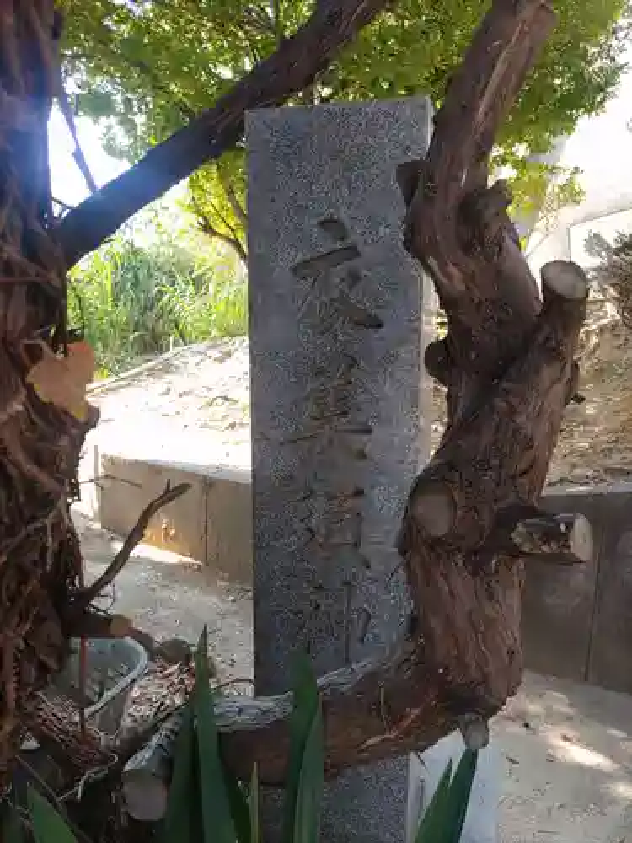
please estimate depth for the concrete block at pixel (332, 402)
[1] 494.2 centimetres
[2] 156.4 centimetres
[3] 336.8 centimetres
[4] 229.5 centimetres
4
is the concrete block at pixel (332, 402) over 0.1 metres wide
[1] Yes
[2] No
1
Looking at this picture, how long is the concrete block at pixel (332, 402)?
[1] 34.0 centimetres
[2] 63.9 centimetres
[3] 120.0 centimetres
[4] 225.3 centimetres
3
